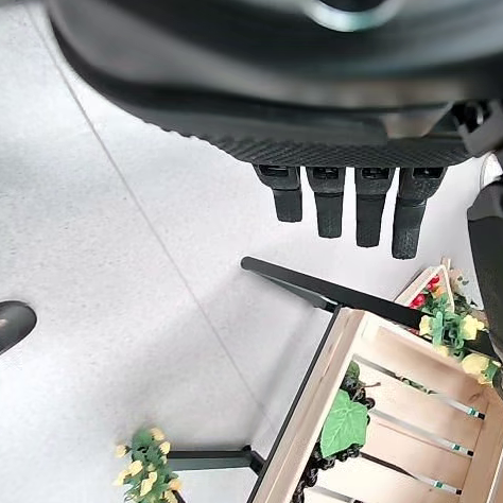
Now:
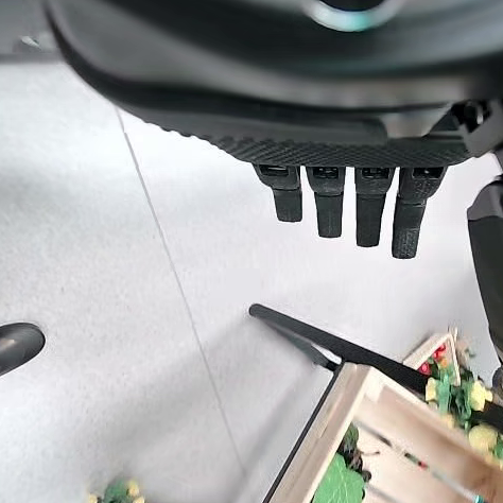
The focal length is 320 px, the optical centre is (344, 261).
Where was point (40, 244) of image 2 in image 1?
[7, 220]
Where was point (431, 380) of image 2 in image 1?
[425, 317]
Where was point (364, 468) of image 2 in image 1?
[367, 396]
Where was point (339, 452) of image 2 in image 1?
[342, 388]
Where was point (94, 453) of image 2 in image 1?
[115, 411]
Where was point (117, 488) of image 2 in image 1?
[142, 437]
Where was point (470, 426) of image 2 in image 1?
[463, 354]
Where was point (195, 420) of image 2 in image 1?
[206, 370]
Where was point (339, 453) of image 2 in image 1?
[342, 389]
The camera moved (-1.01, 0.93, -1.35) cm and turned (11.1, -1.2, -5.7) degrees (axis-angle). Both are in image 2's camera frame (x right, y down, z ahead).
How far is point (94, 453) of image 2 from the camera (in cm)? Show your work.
Same point in image 1: (115, 411)
Lens distortion: small
Corrected for the turn = (115, 411) rotated by (-11.1, 1.2, 5.7) degrees = (82, 465)
Parallax in x = 82 - 94 = -12 px
Pixels from centre = 82 - 344 = -262 px
Depth = (focal length * move right - pixels from centre * move ahead) / parallax = (320 * (-1.01) - (-262) * (-1.35)) / (-12) = (-323.2 - 353.7) / (-12) = -676.9 / (-12) = 56.4 cm
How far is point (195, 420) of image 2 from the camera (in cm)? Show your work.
Same point in image 1: (206, 370)
Lens distortion: small
Corrected for the turn = (206, 370) rotated by (-11.1, 1.2, 5.7) degrees = (188, 428)
Parallax in y = 428 - 420 = 8 px, too small to triangulate
Depth by eye ≈ 69.1 cm
